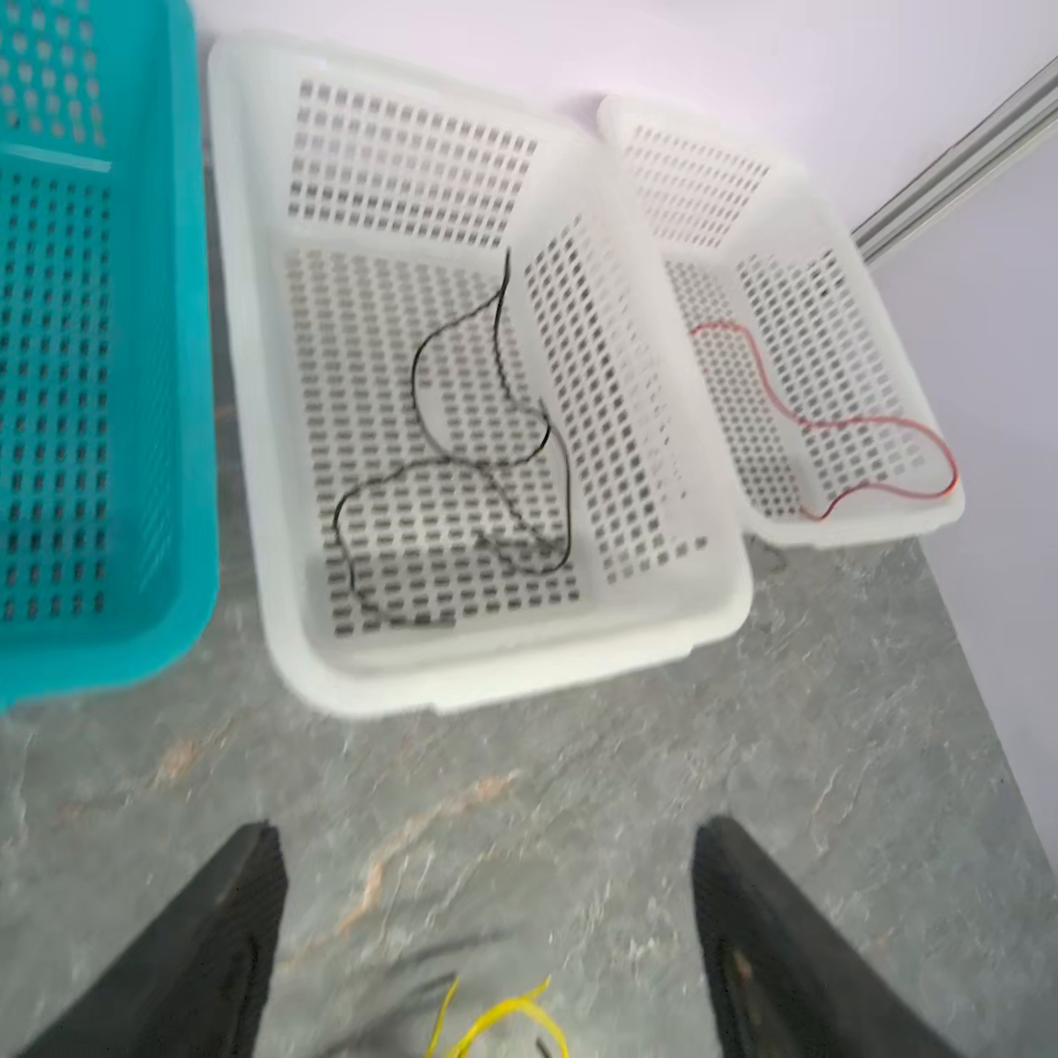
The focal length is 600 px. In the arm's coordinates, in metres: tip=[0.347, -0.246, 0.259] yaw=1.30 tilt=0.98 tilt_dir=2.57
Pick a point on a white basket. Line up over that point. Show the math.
White basket: pixel (388, 174)
Spot straight below the gripper: (270, 843)
Offset right in the picture ≈ 0.014 m
Offset up in the picture ≈ 0.377 m
Picture right, in the arm's axes = (cos(yaw), sin(yaw)) = (cos(1.30), sin(1.30)) = (0.267, 0.964)
Picture up, in the arm's axes = (-sin(yaw), cos(yaw)) = (-0.964, 0.267)
Move = offset right × picture right + offset up × picture up = 0.014 × (0.267, 0.964) + 0.377 × (-0.964, 0.267) = (-0.360, 0.114) m
Goal = tip + move = (0.347, -0.246) + (-0.360, 0.114) = (-0.013, -0.132) m
Distance to move = √((-0.360)² + 0.114²) = 0.378 m
Lined up before moving (within 0.02 m)? 0.378 ≥ 0.02, so no
